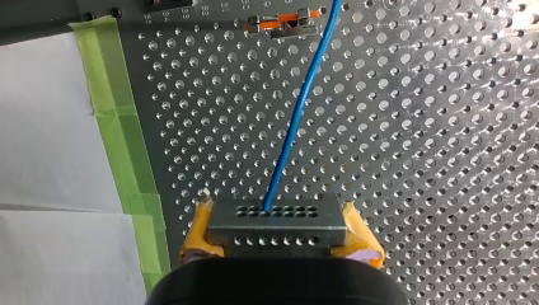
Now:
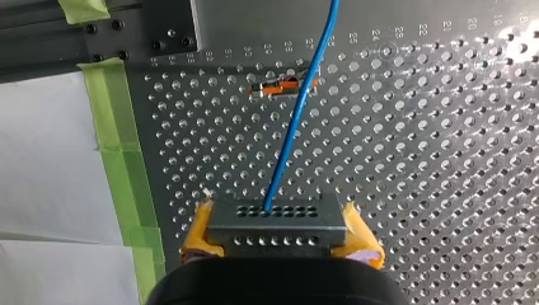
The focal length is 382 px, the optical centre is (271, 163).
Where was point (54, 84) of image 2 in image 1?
[45, 46]
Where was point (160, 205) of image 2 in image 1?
[159, 171]
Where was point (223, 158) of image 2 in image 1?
[221, 120]
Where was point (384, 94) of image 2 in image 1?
[389, 47]
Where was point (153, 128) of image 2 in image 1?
[148, 91]
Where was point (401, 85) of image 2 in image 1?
[407, 37]
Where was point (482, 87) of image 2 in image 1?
[492, 36]
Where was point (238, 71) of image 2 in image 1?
[235, 26]
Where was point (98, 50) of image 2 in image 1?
[89, 8]
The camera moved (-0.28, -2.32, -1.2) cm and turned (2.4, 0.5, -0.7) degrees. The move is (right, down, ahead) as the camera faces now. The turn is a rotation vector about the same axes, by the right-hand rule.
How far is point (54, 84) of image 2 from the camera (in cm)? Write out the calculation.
In image 1: (45, 46)
Lens distortion: small
Without the rotation = (45, 46) rotated by (-2.4, -0.5, 0.7) degrees = (45, 60)
Parallax in y = 60 - 84 = -24 px
Pixels from centre = 60 - 163 = -103 px
Depth = (focal length * move down - pixels from centre * move ahead) / parallax = (382 * (-2.32) - (-103) * (-1.2)) / (-24) = (-886.24 - 123.6) / (-24) = -1009.84 / (-24) = 42.1 cm
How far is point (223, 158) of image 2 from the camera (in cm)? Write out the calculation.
In image 1: (221, 120)
Lens distortion: small
Without the rotation = (221, 120) rotated by (-2.4, -0.5, 0.7) degrees = (218, 135)
Parallax in y = 135 - 158 = -23 px
Pixels from centre = 135 - 163 = -28 px
Depth = (focal length * move down - pixels from centre * move ahead) / parallax = (382 * (-2.32) - (-28) * (-1.2)) / (-23) = (-886.24 - 33.6) / (-23) = -919.84 / (-23) = 40.0 cm
